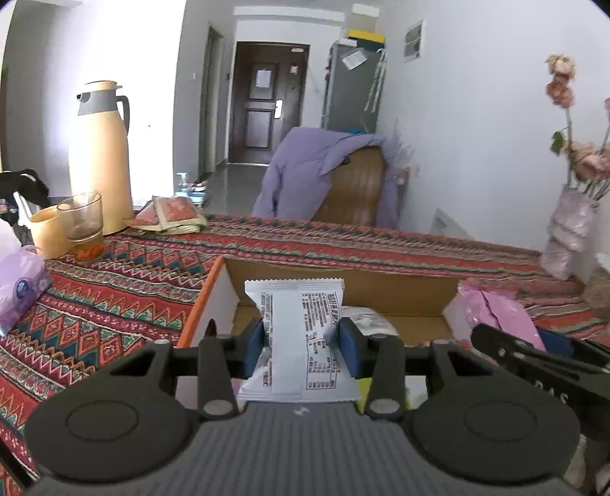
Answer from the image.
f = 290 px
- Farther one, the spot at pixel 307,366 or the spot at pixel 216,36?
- the spot at pixel 216,36
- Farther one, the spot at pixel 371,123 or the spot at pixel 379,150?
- the spot at pixel 371,123
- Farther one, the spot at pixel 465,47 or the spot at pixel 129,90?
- the spot at pixel 129,90
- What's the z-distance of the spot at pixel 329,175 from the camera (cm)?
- 111.2 centimetres
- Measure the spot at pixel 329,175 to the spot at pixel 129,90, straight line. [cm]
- 229.5 centimetres
